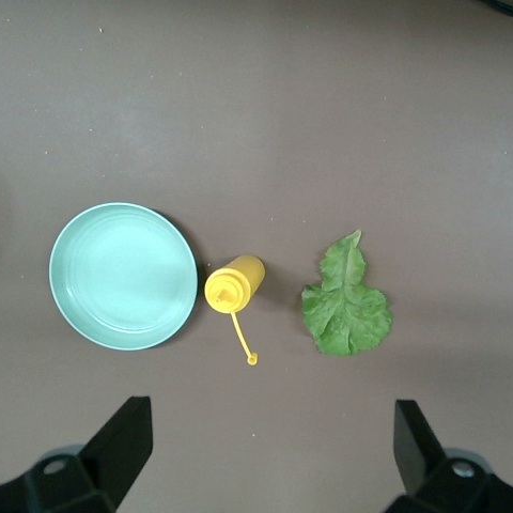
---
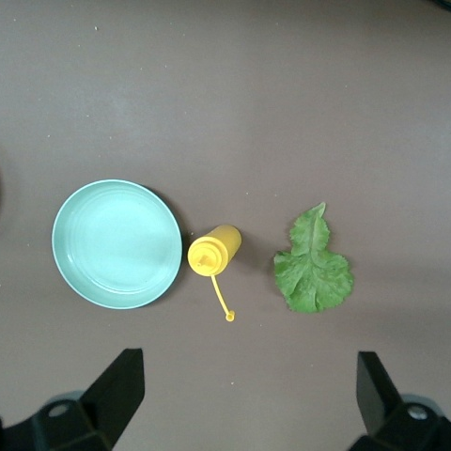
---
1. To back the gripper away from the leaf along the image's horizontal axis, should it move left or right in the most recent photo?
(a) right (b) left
(b)
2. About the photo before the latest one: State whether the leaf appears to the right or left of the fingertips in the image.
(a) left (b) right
(b)
